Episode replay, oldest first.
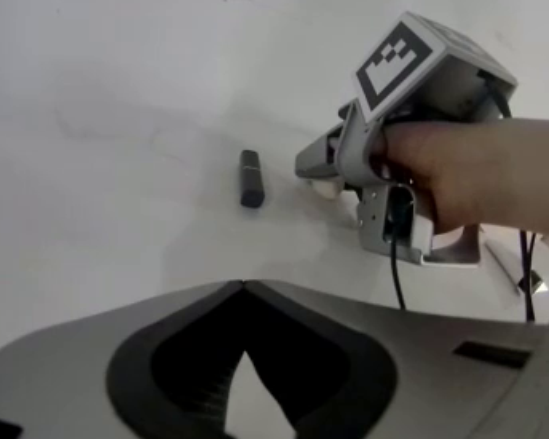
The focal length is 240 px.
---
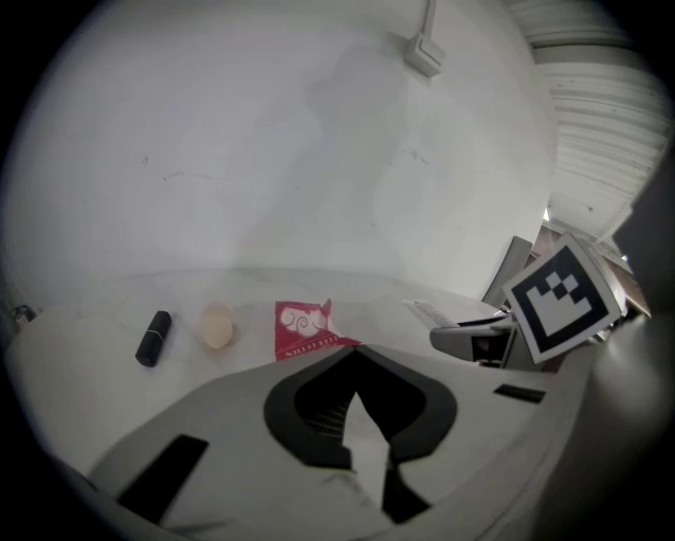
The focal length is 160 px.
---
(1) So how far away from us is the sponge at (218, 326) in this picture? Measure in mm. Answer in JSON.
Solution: {"value_mm": 164}
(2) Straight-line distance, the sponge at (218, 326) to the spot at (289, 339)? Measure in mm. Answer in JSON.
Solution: {"value_mm": 90}
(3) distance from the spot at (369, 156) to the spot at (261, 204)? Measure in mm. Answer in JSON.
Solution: {"value_mm": 233}
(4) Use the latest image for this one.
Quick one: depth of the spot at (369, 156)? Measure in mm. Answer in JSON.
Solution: {"value_mm": 278}
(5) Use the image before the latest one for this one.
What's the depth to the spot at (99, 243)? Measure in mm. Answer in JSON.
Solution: {"value_mm": 135}
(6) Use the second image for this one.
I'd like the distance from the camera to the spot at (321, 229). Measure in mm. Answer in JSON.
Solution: {"value_mm": 323}
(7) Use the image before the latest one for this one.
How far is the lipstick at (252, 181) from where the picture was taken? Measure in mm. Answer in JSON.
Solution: {"value_mm": 223}
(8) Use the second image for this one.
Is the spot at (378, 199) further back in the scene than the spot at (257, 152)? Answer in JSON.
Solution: {"value": true}
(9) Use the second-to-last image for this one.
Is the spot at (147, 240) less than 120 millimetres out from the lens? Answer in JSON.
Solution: {"value": false}
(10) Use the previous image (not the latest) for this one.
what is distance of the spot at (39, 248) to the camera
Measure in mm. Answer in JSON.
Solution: {"value_mm": 110}
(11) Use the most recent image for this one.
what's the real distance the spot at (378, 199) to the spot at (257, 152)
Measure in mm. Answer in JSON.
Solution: {"value_mm": 256}
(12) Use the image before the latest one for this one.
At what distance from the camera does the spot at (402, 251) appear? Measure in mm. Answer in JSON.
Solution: {"value_mm": 149}
